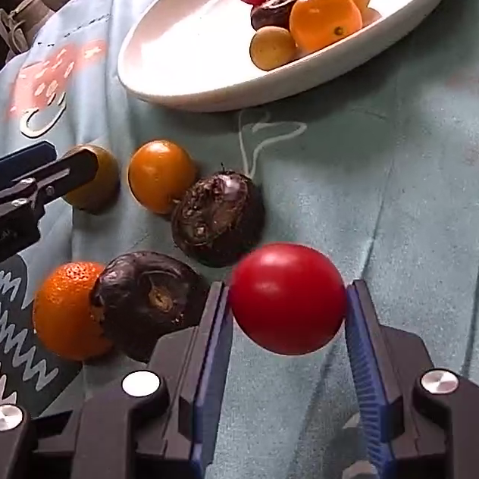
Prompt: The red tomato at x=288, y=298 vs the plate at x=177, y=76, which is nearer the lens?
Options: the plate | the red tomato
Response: the red tomato

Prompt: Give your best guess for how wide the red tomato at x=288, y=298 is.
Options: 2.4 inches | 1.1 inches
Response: 1.1 inches

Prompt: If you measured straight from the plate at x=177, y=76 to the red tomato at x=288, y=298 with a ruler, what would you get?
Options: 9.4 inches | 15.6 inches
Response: 9.4 inches

